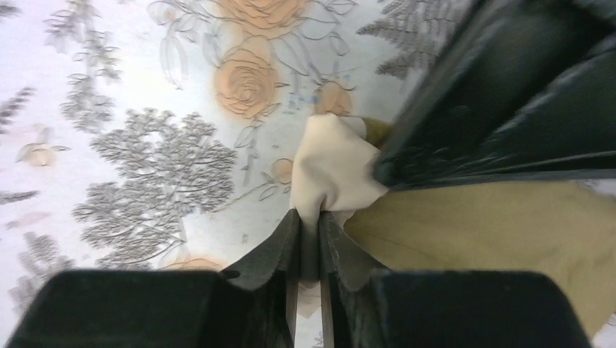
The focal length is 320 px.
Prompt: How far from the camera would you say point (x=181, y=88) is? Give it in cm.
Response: Looks like 13.2 centimetres.

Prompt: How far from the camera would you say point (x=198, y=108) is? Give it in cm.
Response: Looks like 13.5 centimetres.

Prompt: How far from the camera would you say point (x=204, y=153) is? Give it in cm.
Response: Looks like 14.1 centimetres.

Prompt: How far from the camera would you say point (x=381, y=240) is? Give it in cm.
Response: Looks like 16.5 centimetres.

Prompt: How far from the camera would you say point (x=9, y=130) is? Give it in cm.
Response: Looks like 12.4 centimetres.

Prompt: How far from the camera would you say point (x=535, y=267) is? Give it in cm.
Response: Looks like 18.2 centimetres.

